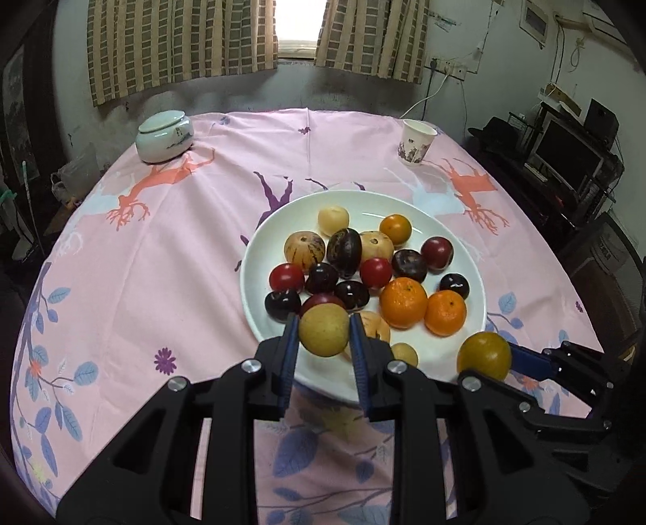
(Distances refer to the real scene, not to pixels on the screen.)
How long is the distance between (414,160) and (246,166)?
12.59 inches

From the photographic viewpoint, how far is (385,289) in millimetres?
220

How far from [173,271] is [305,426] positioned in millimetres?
213

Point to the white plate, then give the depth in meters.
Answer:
(259, 259), 0.242 meters

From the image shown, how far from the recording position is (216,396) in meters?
0.062

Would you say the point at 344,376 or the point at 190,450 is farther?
the point at 344,376

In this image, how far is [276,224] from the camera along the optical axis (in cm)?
27.1

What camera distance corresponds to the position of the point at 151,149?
0.377 m

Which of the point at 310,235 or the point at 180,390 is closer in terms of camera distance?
the point at 180,390

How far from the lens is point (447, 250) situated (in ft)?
0.834

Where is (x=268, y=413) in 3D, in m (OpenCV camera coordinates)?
(-0.017, 0.050, 0.067)

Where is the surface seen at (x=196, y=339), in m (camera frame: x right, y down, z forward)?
(-0.120, 0.078, 0.204)

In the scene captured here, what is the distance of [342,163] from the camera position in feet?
1.415

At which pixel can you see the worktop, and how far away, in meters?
(194, 283), 0.241 meters

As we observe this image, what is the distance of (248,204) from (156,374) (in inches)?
9.79

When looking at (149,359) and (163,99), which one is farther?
(163,99)

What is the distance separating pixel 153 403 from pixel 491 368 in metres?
0.163

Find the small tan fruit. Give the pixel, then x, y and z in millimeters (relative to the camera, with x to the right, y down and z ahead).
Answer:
(324, 330), at (1, 35, 113)

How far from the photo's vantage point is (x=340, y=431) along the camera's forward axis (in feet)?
0.542

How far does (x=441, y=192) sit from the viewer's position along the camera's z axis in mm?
394
